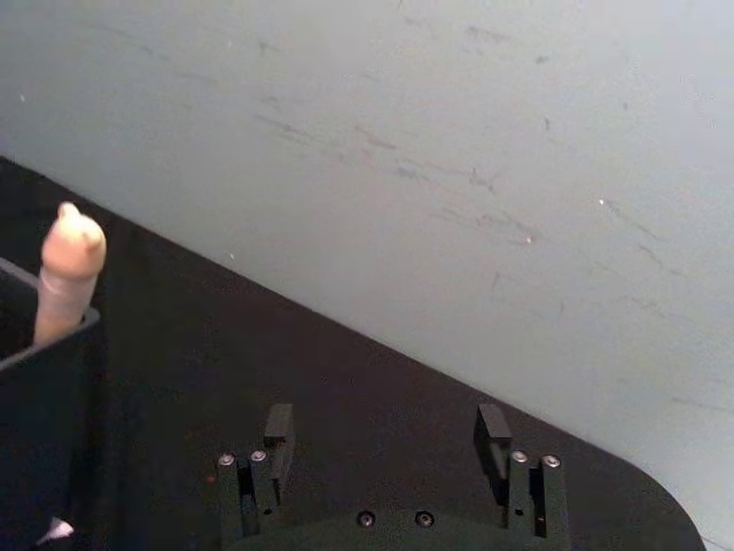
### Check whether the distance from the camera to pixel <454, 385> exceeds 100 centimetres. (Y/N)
N.

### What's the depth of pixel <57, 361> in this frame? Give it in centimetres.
~15.6 centimetres.

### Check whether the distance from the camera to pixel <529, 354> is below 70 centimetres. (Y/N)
Y.

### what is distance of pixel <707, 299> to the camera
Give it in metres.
~0.353 metres.

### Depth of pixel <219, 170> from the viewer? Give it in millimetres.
~451 millimetres.

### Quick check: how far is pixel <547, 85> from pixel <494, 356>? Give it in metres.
~0.237 metres.

